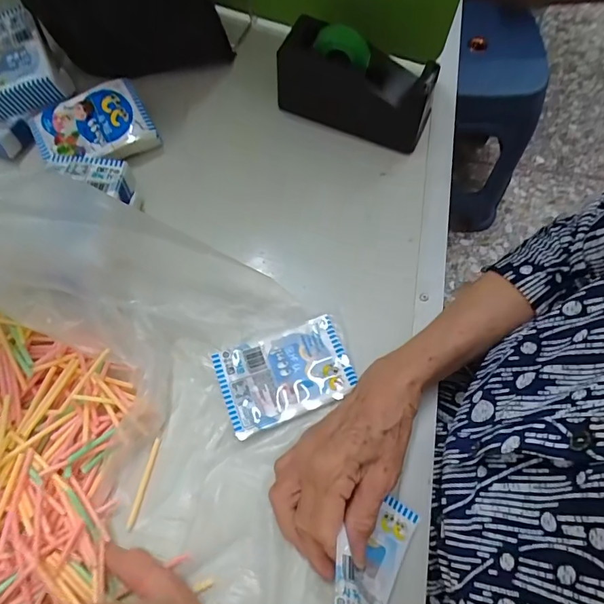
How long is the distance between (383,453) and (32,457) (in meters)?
0.250

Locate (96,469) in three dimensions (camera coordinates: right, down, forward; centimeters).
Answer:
(-15.3, 12.5, 32.3)

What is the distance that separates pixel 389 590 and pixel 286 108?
17.29 inches

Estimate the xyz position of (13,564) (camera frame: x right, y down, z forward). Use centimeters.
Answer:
(-19.4, 17.6, 29.1)

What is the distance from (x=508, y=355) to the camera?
0.296 metres

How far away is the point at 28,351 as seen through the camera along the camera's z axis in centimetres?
35.6

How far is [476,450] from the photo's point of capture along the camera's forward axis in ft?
0.928

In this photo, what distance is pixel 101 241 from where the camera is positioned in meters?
0.346

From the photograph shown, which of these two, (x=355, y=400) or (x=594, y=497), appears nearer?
(x=594, y=497)

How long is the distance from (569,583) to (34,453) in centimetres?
33.9

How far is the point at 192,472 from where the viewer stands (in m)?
0.329

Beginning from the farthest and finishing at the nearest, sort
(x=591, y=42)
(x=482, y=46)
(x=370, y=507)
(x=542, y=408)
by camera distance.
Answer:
1. (x=591, y=42)
2. (x=482, y=46)
3. (x=370, y=507)
4. (x=542, y=408)

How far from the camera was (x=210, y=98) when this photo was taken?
1.605ft

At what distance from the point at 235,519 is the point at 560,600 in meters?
0.211

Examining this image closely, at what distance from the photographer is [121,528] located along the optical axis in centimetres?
31.8

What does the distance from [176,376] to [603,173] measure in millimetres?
1340

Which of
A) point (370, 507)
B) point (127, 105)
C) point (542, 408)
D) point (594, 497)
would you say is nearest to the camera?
point (594, 497)

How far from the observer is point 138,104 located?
0.421 m

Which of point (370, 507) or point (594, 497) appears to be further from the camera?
point (370, 507)

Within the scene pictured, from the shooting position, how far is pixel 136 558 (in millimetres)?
300

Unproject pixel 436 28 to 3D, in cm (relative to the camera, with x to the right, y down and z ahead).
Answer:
(11.3, -23.2, 36.7)

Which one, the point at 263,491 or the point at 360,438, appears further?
the point at 263,491

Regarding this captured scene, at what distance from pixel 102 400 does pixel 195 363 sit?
0.245ft
